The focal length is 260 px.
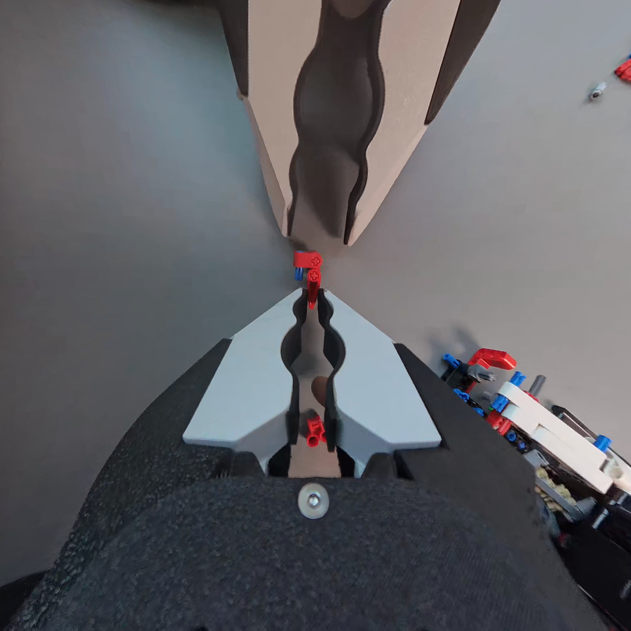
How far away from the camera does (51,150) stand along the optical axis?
5.86 inches

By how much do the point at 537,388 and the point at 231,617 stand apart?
0.603 ft

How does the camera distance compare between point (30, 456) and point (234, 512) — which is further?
point (30, 456)

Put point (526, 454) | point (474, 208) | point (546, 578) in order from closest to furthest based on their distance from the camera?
point (546, 578) < point (526, 454) < point (474, 208)

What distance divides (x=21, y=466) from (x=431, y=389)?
0.218 meters

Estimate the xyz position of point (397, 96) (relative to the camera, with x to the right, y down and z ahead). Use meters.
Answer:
(0.032, -0.085, 0.103)

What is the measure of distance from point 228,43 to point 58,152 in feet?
0.415

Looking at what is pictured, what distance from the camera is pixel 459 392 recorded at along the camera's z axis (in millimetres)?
148

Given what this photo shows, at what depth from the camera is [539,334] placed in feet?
0.569

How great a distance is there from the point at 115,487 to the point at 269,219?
141 mm

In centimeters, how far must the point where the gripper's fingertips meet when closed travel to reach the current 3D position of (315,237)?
3.4

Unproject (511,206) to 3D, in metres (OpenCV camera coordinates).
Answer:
(0.127, -0.071, 0.172)

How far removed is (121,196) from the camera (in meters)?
0.152

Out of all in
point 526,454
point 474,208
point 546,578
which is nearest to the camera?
point 546,578

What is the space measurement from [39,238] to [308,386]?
173 millimetres

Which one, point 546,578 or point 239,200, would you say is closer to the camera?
point 546,578

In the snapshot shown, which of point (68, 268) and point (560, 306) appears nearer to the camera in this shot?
point (68, 268)

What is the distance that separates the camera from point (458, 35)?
0.092 meters

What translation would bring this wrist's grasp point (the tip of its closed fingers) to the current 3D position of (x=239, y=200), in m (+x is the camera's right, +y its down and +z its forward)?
(-0.045, -0.054, 0.005)

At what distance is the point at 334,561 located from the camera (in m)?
0.042

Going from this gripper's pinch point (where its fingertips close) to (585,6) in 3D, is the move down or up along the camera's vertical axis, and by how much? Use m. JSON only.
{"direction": "up", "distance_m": 0.191}

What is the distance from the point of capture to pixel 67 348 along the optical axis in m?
0.149

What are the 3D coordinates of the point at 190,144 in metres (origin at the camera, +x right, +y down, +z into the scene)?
(-0.073, -0.100, 0.155)

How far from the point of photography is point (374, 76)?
108 millimetres

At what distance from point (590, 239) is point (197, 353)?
26.4 cm

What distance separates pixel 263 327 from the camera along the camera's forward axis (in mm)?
102

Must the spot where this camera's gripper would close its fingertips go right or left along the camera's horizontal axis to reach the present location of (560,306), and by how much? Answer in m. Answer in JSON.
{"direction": "right", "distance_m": 0.161}
